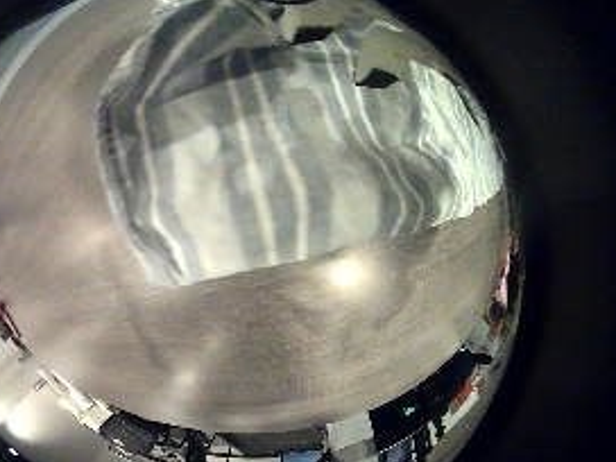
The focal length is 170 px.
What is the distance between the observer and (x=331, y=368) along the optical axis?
0.441 feet

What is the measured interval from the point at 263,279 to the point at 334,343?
0.083 meters

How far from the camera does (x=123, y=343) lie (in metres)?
0.070

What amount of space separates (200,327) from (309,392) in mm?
139

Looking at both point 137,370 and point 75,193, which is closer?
point 75,193

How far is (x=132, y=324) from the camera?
0.240 feet

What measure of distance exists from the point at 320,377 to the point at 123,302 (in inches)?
7.62

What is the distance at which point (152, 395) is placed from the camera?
0.086m

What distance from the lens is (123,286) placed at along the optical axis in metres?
0.068

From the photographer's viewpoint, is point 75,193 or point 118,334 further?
point 118,334

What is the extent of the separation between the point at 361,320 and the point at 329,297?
39mm

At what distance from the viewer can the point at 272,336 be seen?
0.360ft

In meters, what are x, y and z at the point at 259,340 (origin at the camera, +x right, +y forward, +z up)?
(-0.029, 0.107, -0.081)

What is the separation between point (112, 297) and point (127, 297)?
0.021 metres

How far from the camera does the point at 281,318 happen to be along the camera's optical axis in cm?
10.9

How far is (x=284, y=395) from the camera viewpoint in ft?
0.426

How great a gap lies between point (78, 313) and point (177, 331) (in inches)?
5.51

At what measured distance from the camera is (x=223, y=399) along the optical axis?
4.43 inches

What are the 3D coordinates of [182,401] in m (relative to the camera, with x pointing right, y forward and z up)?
(-0.123, 0.100, -0.211)

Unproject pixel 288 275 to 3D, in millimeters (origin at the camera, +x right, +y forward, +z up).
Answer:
(-11, 103, -27)

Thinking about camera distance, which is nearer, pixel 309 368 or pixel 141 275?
pixel 141 275
